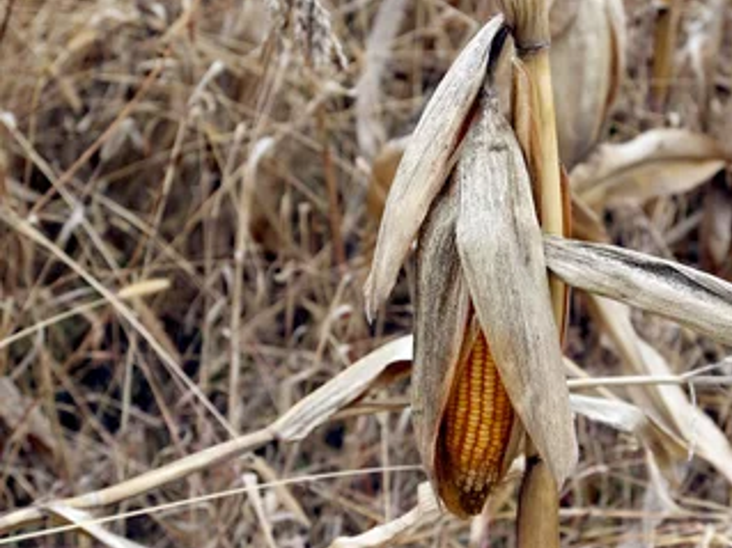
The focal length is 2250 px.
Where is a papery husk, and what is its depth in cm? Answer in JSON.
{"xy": [512, 283], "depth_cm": 98.1}
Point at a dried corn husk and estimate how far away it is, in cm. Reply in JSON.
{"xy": [485, 329], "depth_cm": 98.2}
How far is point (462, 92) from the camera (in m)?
0.99
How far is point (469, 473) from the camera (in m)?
1.07
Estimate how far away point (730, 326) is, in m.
1.01
